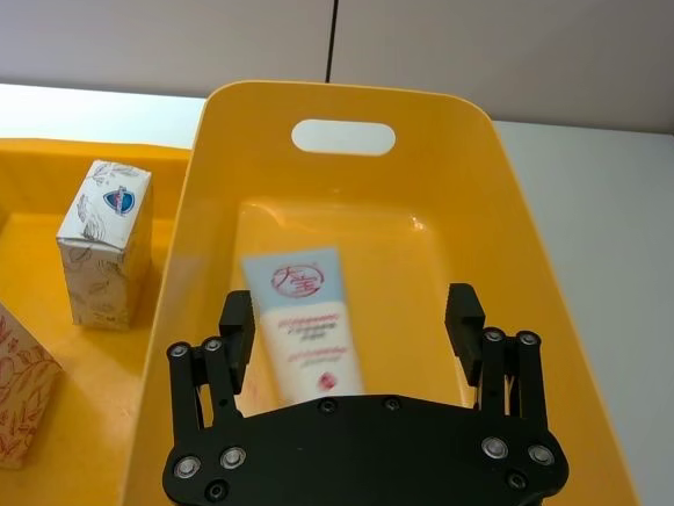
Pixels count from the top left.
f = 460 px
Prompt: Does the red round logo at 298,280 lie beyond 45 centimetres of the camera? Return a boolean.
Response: False

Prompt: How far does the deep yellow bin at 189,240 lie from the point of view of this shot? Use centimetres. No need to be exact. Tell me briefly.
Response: Looks like 26 centimetres.

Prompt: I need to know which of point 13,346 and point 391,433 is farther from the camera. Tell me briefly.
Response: That would be point 13,346.

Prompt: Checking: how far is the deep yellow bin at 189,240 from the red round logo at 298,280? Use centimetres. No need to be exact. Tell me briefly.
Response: Best guess: 10 centimetres.

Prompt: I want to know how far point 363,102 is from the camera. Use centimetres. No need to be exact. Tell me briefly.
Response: I'd estimate 34 centimetres.

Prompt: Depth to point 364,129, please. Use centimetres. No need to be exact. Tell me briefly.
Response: Roughly 50 centimetres.

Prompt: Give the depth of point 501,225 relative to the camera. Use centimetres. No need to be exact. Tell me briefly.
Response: Maybe 31 centimetres.

